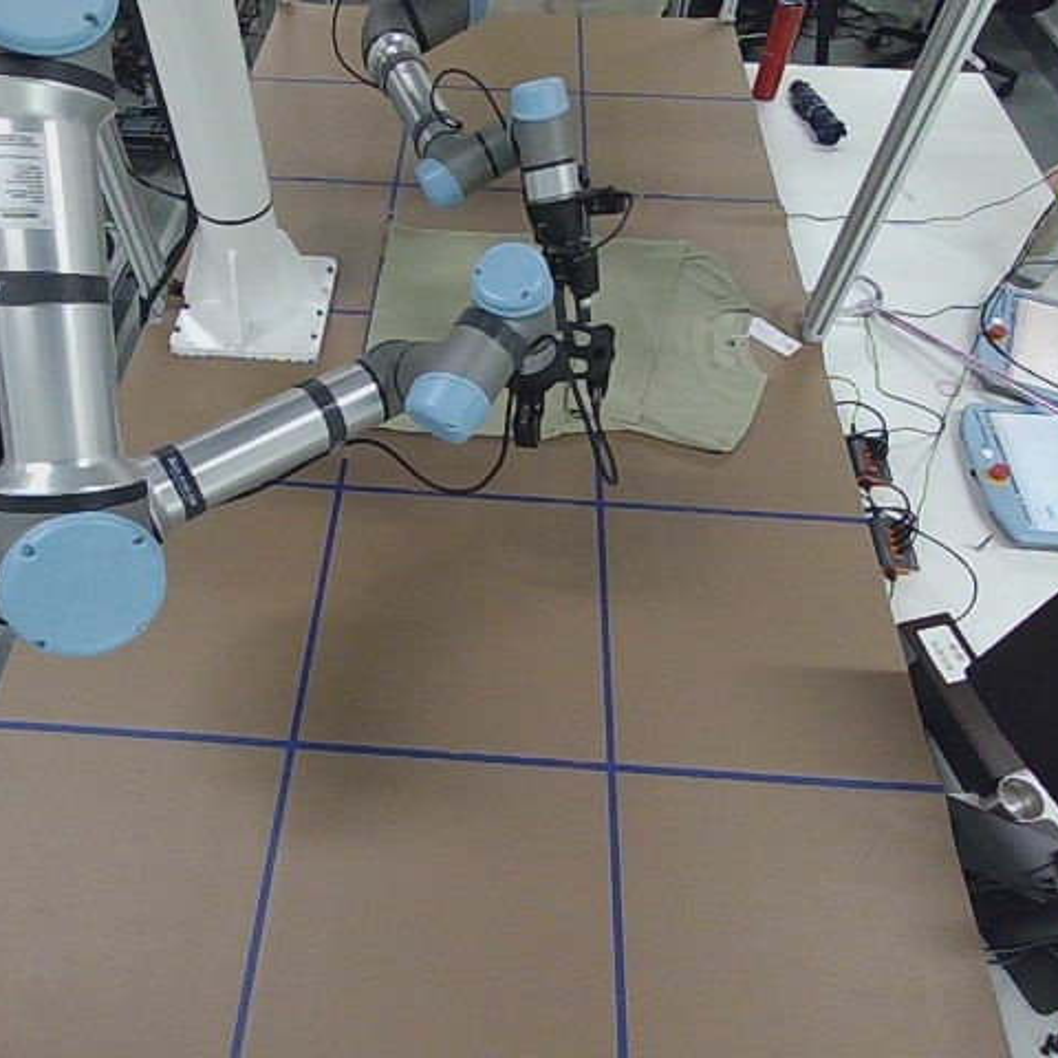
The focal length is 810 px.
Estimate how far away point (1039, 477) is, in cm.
136.3
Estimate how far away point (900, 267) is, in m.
1.722
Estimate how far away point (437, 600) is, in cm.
113.7
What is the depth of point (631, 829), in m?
0.961
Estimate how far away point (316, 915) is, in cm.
91.0
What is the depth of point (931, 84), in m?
1.064
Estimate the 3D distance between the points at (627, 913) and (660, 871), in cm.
6.2
